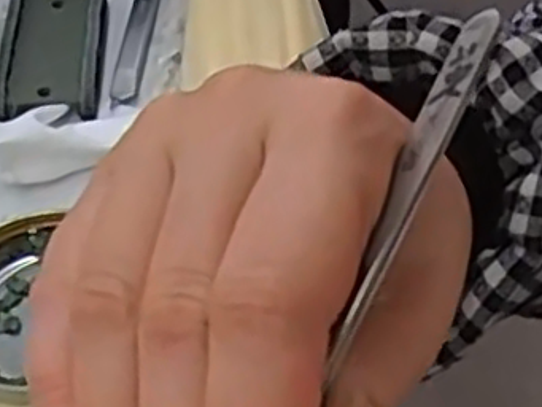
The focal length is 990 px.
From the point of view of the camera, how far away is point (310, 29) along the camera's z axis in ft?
1.537

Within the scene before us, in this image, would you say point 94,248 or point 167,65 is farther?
point 167,65

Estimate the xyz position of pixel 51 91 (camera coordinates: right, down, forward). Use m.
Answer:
(-0.093, -0.047, 0.412)

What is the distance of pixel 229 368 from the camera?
0.498 ft

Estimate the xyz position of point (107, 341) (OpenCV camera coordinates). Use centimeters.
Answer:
(-2.8, 2.3, 16.7)

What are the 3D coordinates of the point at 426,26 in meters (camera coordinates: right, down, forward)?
(0.039, -0.045, 0.250)

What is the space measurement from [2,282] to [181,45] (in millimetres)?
153

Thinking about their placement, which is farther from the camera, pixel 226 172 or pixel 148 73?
pixel 148 73

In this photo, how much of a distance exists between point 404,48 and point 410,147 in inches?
3.23

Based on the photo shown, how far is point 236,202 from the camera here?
0.552 feet

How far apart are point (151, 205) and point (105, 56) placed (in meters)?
0.268

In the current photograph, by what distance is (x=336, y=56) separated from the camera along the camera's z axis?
262 millimetres

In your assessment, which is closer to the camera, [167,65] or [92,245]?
[92,245]

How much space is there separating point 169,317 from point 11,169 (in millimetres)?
237

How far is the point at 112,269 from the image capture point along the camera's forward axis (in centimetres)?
17.3

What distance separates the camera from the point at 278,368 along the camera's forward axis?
0.149 m

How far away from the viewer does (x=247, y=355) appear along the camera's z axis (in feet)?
0.492

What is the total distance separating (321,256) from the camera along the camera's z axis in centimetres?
15.4

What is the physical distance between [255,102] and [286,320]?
4.7cm

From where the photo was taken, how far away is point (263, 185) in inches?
6.56

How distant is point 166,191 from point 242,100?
0.022 metres
